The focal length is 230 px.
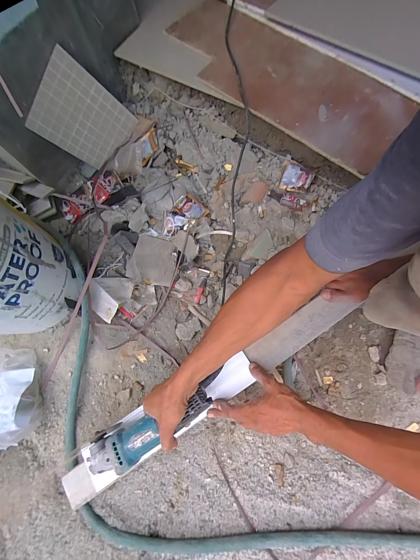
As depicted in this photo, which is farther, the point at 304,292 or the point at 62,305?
the point at 62,305

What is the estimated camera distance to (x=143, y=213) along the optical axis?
0.657 meters

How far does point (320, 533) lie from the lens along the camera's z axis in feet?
1.480

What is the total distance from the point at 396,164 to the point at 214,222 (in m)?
0.522

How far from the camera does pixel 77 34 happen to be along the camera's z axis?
57.6 centimetres

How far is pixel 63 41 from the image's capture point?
55.1 cm

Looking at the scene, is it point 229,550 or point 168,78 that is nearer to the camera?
point 229,550

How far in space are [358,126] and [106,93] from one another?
655 millimetres

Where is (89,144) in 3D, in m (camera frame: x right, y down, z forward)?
(-0.354, -0.396, 0.674)

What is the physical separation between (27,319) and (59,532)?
0.459 m

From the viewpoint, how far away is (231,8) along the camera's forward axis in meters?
0.682

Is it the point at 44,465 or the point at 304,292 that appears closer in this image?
the point at 304,292

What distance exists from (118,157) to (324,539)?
104.5cm

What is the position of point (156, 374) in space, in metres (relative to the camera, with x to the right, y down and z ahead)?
(-0.137, 0.243, 0.583)

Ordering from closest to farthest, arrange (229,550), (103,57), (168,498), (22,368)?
(229,550) → (168,498) → (22,368) → (103,57)

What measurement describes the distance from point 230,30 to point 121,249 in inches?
25.84

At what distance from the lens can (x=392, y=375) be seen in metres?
0.536

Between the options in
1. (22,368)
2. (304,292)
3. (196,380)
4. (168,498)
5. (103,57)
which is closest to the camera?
(304,292)

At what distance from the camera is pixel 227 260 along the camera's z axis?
650 mm

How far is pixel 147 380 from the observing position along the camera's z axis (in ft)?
1.901

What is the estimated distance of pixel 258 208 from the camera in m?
0.645

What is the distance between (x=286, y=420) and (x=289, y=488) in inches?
8.55

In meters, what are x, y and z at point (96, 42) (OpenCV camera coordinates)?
(-0.310, -0.647, 0.627)
